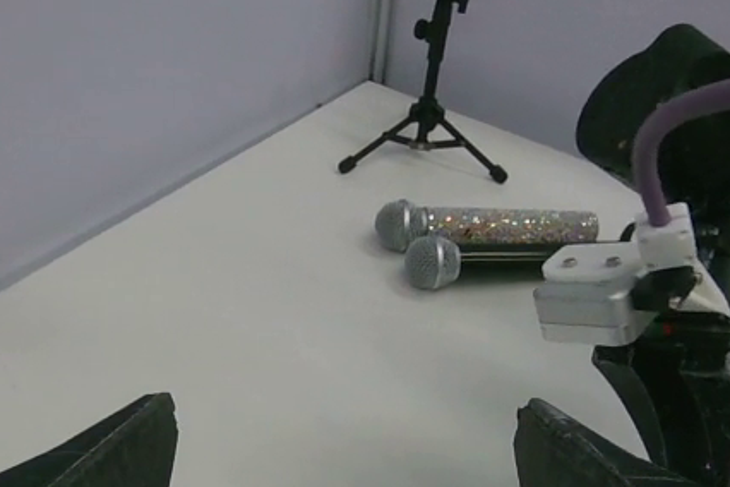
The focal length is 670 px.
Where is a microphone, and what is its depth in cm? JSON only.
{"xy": [401, 222], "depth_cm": 65.8}
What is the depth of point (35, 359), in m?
0.554
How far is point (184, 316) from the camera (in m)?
0.601
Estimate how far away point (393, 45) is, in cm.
97.8
